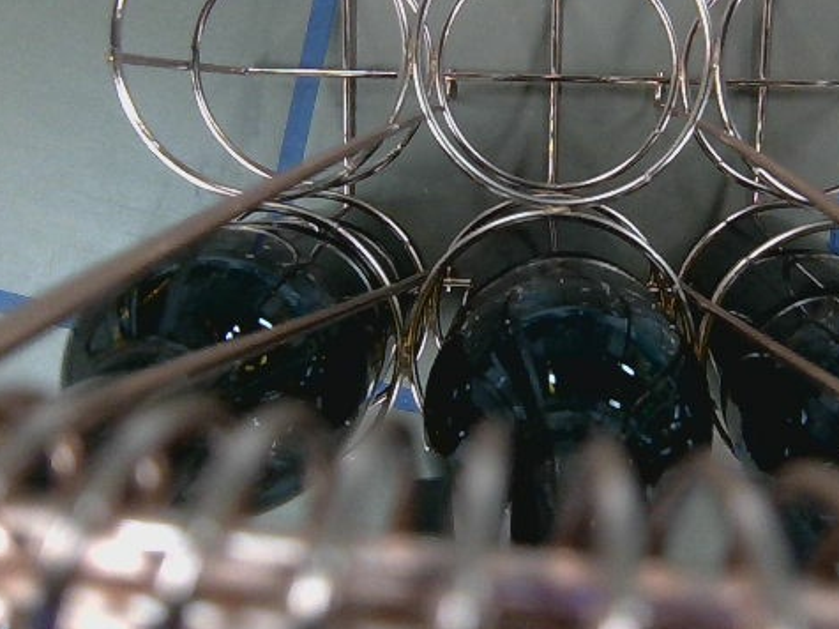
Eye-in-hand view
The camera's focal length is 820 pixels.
How far left or right should I steer the arm to line up with the bottle located at (564, 350)?
5 millimetres left
Robot self-check: advance 8 millimetres in gripper direction; still short of the bottle located at (564, 350)?
A: Yes B: No
A
In the tool frame, what's the up-or-down component of the offset to the bottle located at (564, 350) from the tool axis?
A: 29 millimetres up B: 29 millimetres down
A
